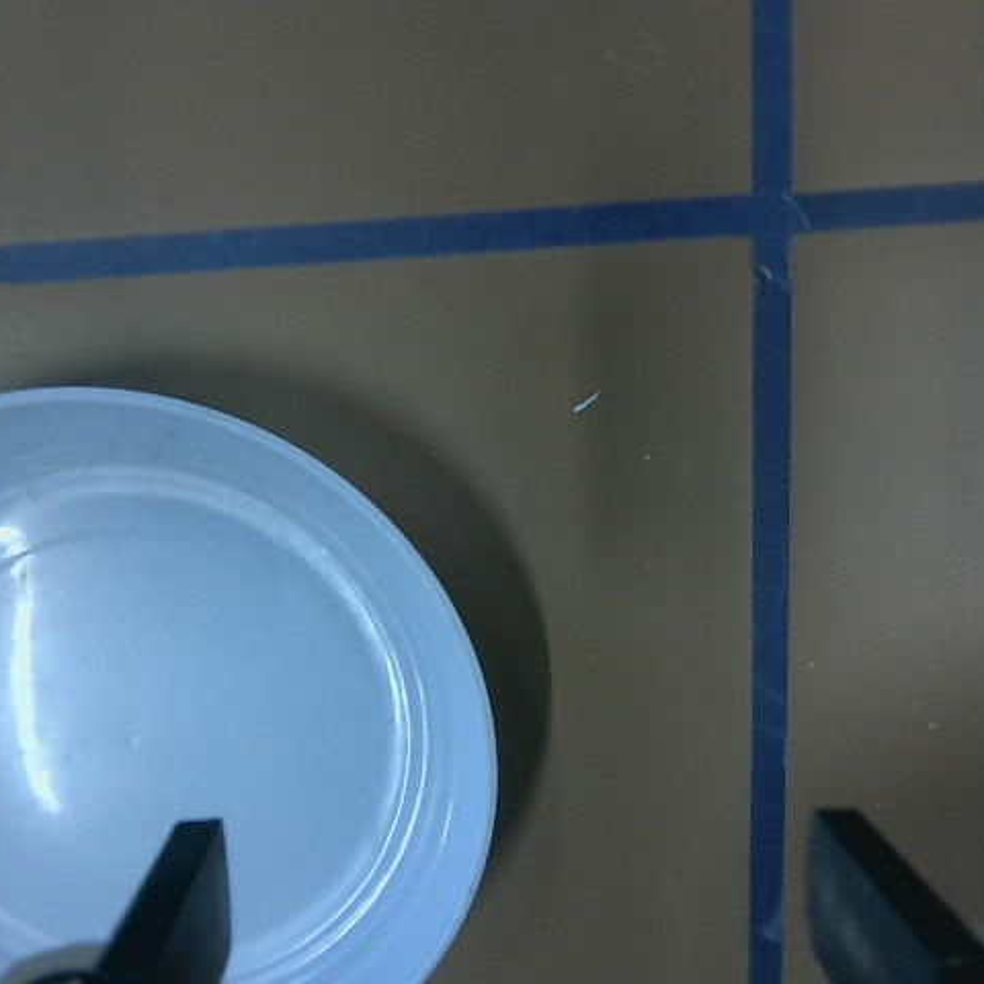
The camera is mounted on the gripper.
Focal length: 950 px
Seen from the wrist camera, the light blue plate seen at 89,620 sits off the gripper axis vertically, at 0.5 inches up.
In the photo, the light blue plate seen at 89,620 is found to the left of the gripper.
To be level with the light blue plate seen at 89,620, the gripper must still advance 3.9 inches.
